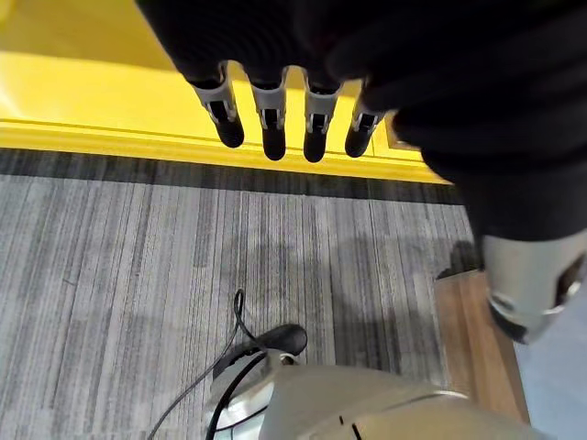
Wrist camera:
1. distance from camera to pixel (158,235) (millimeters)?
Close to 597 mm.
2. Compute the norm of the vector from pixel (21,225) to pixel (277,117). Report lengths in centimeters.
Just about 68.6 cm.
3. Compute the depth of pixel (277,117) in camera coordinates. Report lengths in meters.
It's roughly 0.139 m from the lens.
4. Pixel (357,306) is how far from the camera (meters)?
Its depth is about 0.616 m.
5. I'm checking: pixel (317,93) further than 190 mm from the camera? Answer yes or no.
no
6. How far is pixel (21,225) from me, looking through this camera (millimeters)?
The depth is 565 mm.
